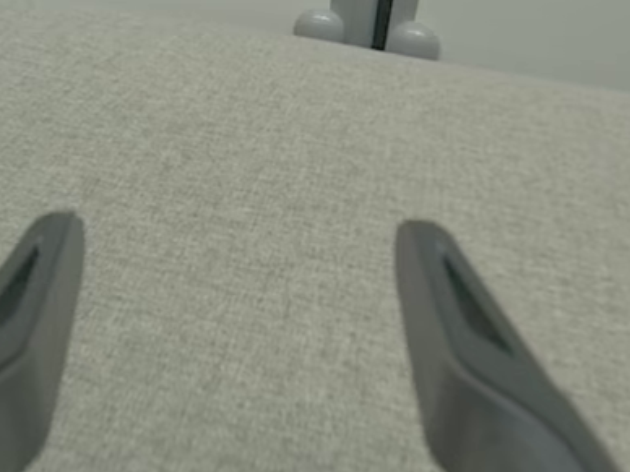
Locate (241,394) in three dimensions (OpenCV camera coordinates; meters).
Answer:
(-0.015, 0.032, 0.162)

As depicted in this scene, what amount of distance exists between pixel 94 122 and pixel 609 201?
0.152 metres

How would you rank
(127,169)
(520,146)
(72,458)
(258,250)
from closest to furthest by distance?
1. (72,458)
2. (258,250)
3. (127,169)
4. (520,146)

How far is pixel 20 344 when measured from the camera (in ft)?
0.265

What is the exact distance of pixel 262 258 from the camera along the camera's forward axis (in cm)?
19.4

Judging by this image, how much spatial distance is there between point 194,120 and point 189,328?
0.291ft

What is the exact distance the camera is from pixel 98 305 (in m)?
0.176

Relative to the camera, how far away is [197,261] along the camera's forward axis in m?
0.190

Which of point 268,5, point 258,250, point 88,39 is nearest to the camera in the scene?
point 258,250

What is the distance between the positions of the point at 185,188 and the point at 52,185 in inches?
1.41

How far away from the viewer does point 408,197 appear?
22.2cm

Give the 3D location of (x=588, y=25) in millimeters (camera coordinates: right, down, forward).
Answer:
(186, -145, 552)

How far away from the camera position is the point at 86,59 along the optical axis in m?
0.276

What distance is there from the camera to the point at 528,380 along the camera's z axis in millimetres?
81

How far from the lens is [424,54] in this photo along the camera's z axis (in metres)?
0.584

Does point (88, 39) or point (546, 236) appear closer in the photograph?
point (546, 236)

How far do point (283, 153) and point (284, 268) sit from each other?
52 millimetres

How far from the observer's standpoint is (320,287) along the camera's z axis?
0.619 feet

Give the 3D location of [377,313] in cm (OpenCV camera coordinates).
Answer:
(1.4, 1.8, 18.4)

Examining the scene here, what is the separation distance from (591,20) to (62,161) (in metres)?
0.440

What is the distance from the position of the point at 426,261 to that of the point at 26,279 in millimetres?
48

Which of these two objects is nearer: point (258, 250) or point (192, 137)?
point (258, 250)

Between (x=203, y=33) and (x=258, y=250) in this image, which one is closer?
(x=258, y=250)
